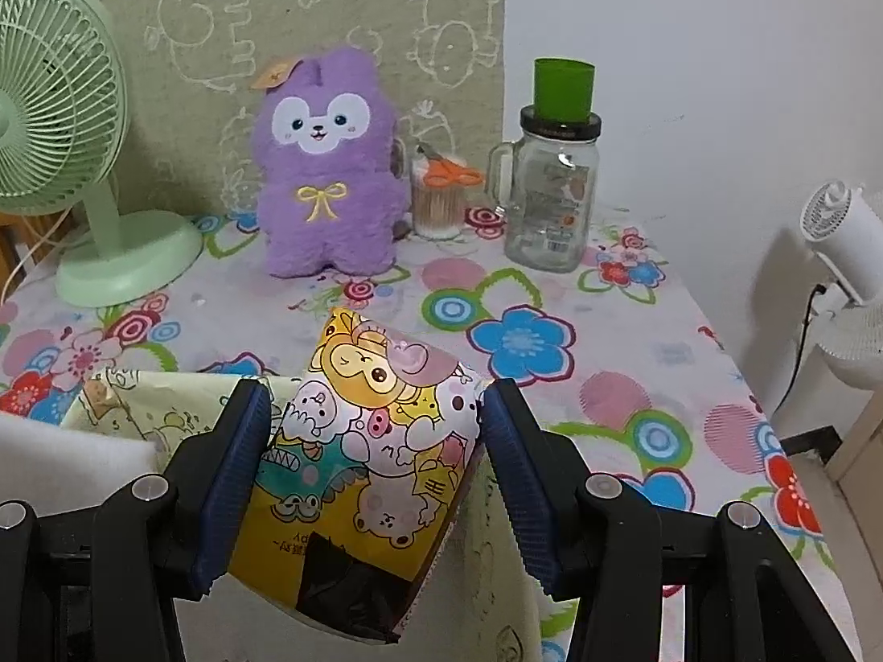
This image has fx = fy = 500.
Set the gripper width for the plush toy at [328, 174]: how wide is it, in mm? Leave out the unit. 119
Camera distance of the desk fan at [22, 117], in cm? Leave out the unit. 29.1
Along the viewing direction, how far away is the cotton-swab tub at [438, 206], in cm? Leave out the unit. 47.8
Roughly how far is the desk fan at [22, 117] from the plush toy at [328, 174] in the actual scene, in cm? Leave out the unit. 26.2
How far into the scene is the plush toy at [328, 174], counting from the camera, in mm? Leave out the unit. 422
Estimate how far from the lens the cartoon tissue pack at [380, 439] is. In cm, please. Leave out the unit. 10.7
